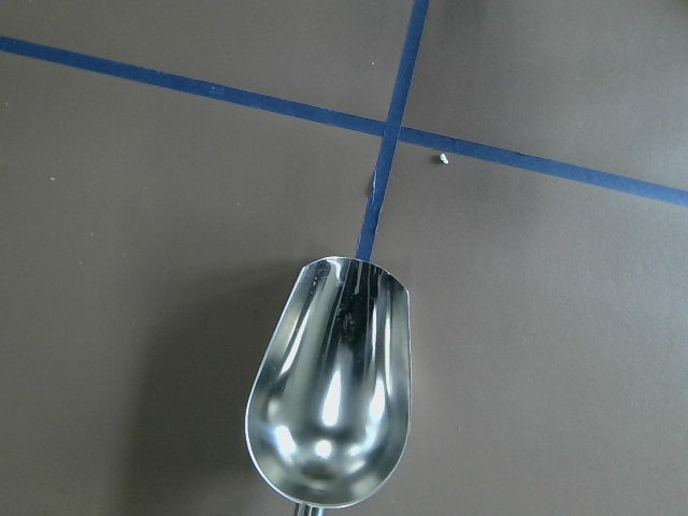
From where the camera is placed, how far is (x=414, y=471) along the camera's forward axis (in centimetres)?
33.5

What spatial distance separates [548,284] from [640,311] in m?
0.07

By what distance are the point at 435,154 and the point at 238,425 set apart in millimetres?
226

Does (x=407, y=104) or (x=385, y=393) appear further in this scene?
(x=407, y=104)

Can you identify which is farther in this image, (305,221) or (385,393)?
(305,221)

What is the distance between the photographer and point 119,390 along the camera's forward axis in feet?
1.09

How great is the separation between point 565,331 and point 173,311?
266 millimetres

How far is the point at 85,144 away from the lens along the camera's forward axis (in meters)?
0.33

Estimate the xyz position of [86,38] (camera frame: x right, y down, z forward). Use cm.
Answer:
(-17.5, -14.8, 33.5)

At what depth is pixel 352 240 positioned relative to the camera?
0.34 m

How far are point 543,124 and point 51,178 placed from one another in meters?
0.34

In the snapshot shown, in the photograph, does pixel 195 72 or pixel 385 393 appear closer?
pixel 385 393

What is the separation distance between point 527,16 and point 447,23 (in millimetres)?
55

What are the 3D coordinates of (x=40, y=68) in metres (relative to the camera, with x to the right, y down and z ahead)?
(-0.206, -0.127, 0.334)

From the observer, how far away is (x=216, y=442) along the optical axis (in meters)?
0.33

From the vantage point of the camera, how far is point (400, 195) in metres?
0.34

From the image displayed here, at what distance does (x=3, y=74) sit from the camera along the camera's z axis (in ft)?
1.09

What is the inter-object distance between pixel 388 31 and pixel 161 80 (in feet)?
0.52

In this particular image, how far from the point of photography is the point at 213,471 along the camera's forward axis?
1.092 ft

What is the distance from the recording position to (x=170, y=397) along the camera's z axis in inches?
13.12

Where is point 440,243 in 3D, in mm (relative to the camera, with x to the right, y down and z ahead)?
(64, -9, 338)
